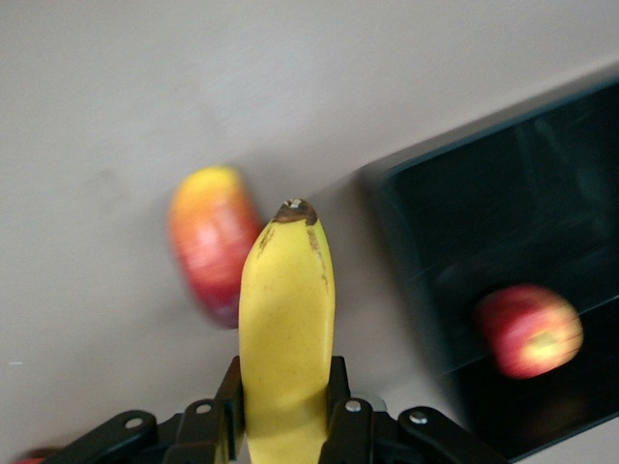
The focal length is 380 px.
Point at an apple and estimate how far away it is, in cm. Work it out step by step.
Position in the image: (530, 330)
Edge pixels: (513, 286), (550, 370)
Size in pixels = sqrt((550 - 513)^2 + (370 - 286)^2) = 92 px
True size: about 7.3 cm
Depth = focal length * true size / size in pixels = 380 * 7.3 / 92 = 30.2 cm
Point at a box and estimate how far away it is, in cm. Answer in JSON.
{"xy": [454, 213], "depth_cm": 32.9}
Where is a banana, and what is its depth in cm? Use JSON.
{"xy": [286, 319], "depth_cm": 13.7}
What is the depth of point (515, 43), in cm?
30.2
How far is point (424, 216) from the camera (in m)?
0.326
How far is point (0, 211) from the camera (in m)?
0.279
